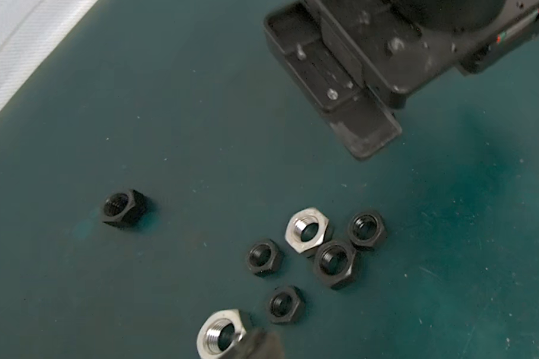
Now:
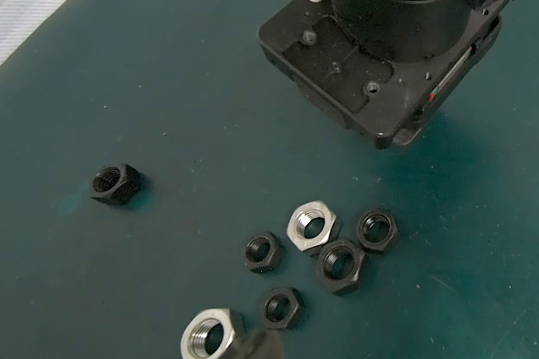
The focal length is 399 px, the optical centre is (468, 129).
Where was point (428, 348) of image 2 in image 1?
[417, 327]
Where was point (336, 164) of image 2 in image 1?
[326, 174]
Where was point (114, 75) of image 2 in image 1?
[113, 108]
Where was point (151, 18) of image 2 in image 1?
[144, 52]
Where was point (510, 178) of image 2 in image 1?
[482, 174]
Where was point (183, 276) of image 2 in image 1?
[193, 284]
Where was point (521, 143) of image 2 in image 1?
[491, 141]
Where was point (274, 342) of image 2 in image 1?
on the gripper
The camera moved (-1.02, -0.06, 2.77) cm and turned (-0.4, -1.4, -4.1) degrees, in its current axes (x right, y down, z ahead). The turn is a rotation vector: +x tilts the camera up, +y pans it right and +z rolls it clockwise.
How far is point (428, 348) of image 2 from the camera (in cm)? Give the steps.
Match in image 1: (417, 327)
Lens distortion: small, but non-square pixels can throw off triangulation
Estimated depth ≈ 19.0 cm
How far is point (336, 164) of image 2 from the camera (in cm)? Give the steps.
Match in image 1: (326, 174)
Lens distortion: small
Without the rotation = (326, 174) rotated by (0.4, 1.4, 4.1) degrees = (334, 161)
Shift in y = 161 - 164 = -3 px, too small to triangulate
Estimated depth ≈ 23.6 cm
